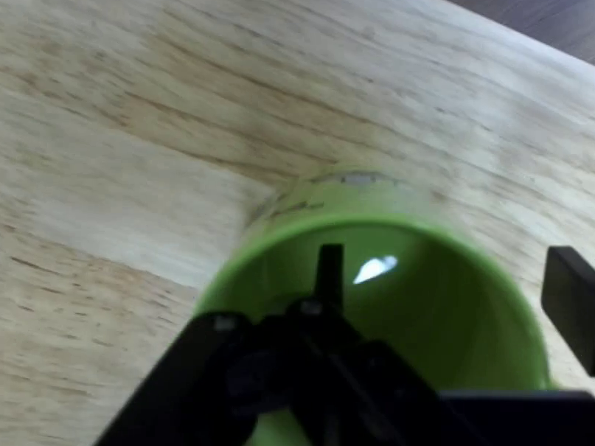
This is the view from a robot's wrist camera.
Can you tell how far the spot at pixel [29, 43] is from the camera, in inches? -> Roughly 7.9 inches
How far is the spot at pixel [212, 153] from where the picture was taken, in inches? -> Roughly 8.2 inches
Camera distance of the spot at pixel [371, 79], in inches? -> Roughly 7.9 inches
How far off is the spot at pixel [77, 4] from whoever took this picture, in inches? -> Roughly 7.8 inches
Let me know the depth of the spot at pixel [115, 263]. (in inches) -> Roughly 8.7 inches
